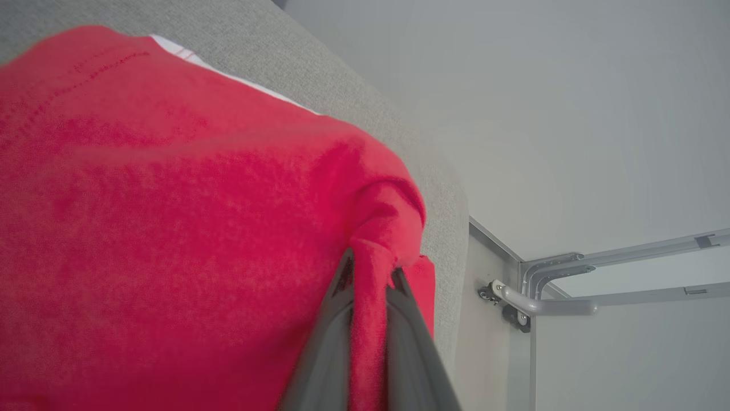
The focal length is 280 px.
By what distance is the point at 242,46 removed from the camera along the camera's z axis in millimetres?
222

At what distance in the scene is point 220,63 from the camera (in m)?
0.203

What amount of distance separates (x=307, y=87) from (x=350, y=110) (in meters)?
0.045

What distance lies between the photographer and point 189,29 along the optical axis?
198 mm

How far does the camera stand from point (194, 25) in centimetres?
20.2

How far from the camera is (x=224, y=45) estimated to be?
0.211m

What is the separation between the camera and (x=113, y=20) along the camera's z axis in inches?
6.53

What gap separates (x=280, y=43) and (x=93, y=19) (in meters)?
0.135

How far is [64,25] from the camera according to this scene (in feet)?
0.485

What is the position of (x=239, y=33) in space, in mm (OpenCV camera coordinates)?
(-102, -159, 225)

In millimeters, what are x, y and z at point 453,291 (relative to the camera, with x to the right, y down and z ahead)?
(89, 63, 279)

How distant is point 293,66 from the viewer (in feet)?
0.819

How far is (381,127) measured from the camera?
0.953 ft

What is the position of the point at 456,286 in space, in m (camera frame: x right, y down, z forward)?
(0.094, 0.060, 0.285)
